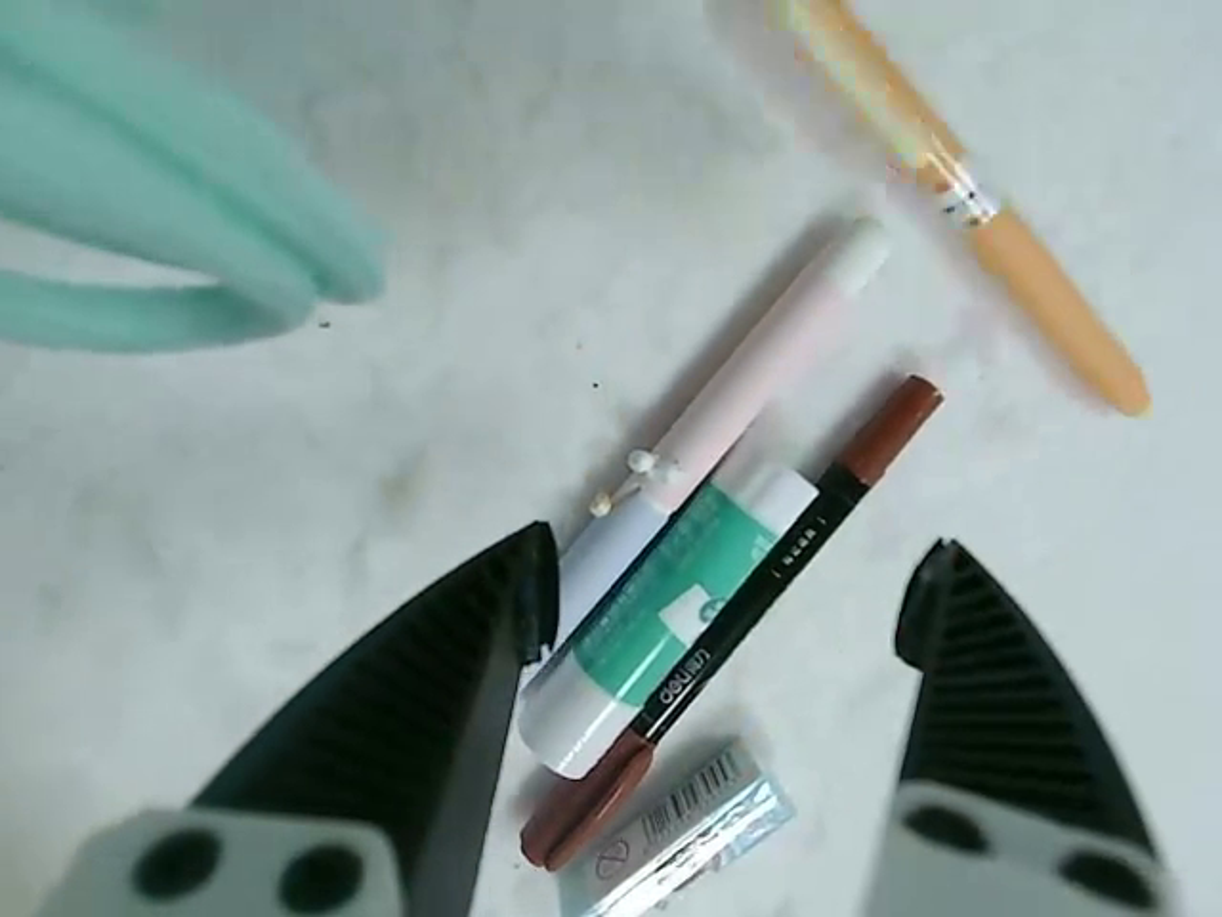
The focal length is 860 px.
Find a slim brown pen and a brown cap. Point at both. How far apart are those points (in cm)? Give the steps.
Slim brown pen: at (833, 39), depth: about 16.8 cm
Brown cap: at (888, 430), depth: about 18.3 cm
Gap in the image plane: about 7.7 cm
Depth gap = 18.3 - 16.8 = 1.5 cm
Distance = sqrt(gap in the image plane^2 + depth gap^2) = sqrt(7.7^2 + 1.5^2) = 7.8 cm
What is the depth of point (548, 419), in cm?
18.1
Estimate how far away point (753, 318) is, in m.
0.18
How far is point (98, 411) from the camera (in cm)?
16.7
